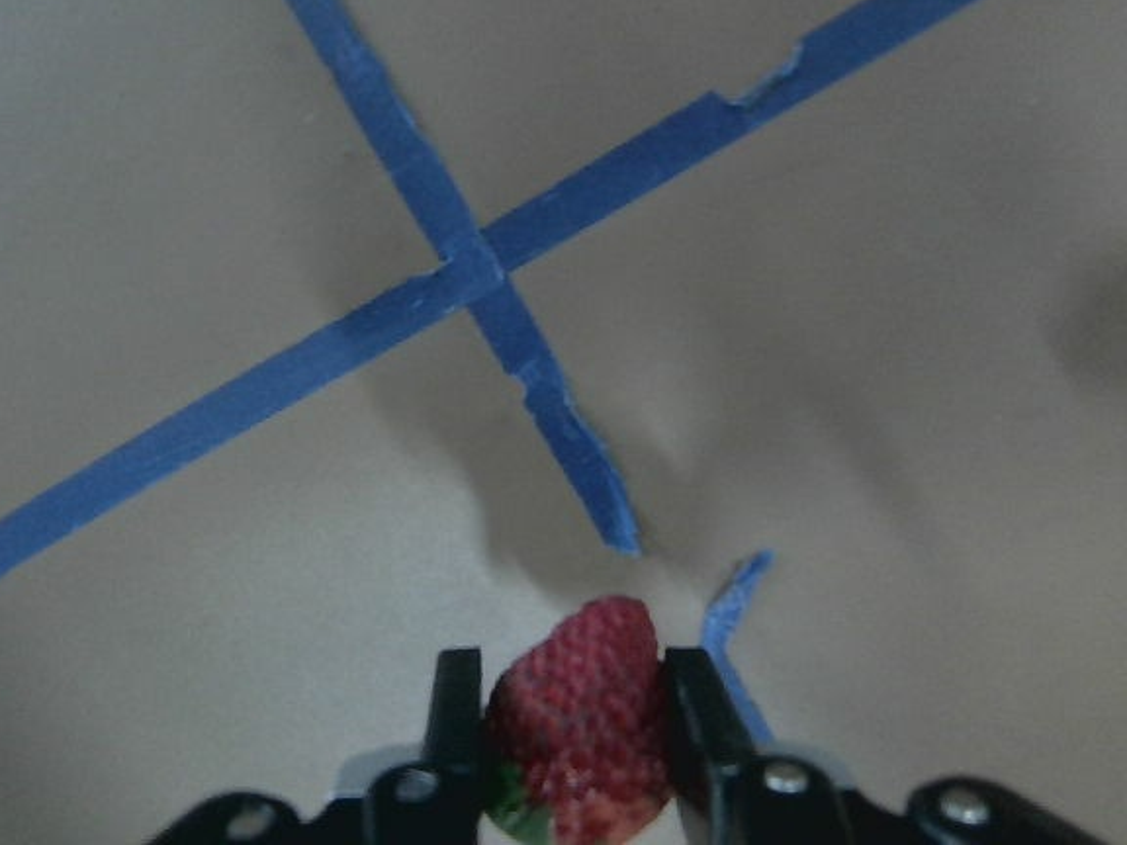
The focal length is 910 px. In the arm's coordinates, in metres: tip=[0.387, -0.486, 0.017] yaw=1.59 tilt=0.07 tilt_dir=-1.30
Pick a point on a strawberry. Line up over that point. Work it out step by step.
Strawberry: at (576, 709)
Going straight down, the gripper lands at: (573, 706)
Error right in the image: about 0.001 m
Error up in the image: about 0.011 m
Image right, in the arm's axes = (cos(yaw), sin(yaw)) = (cos(1.59), sin(1.59)) = (-0.019, 1.000)
Image up, in the arm's axes = (-sin(yaw), cos(yaw)) = (-1.000, -0.019)
Move = error right * image right + error up * image up = 0.001 * (-0.019, 1.000) + 0.011 * (-1.000, -0.019) = (-0.011, 0.001) m
Goal = tip + move = (0.387, -0.486) + (-0.011, 0.001) = (0.376, -0.485) m
Length of the move = sqrt((-0.011)^2 + 0.001^2) = 0.011 m
Lined up before moving (within 0.02 m)? 0.011 < 0.02, so yes
